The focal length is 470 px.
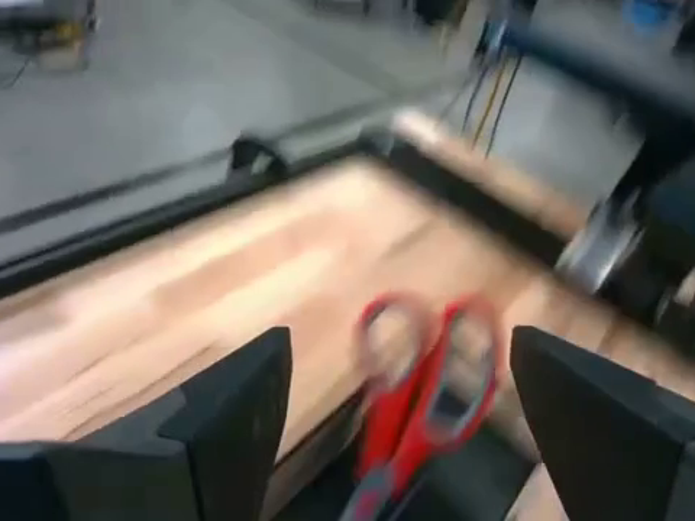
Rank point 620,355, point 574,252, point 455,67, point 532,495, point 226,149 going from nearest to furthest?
point 532,495 → point 620,355 → point 574,252 → point 226,149 → point 455,67

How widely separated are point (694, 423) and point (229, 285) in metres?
0.38

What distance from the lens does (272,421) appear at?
0.09m

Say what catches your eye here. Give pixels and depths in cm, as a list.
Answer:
- handles [388,417]: 23.8 cm

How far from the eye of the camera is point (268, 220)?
1.606 ft

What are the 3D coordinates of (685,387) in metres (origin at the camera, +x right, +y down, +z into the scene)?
(0.325, 0.122, 0.436)

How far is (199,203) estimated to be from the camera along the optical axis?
0.46 meters

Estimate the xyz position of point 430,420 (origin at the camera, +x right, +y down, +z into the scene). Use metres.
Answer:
(0.043, 0.082, 0.237)

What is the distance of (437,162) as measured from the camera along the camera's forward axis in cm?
62.8

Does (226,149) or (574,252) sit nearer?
(574,252)

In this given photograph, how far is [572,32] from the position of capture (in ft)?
2.45

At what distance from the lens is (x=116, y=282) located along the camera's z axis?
1.275ft

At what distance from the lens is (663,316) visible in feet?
1.62

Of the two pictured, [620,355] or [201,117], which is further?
[201,117]

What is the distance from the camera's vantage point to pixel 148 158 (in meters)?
2.11

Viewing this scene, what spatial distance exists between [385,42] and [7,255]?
13.754 feet

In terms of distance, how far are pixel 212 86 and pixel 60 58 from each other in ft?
2.62

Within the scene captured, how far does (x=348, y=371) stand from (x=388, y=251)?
0.535 feet
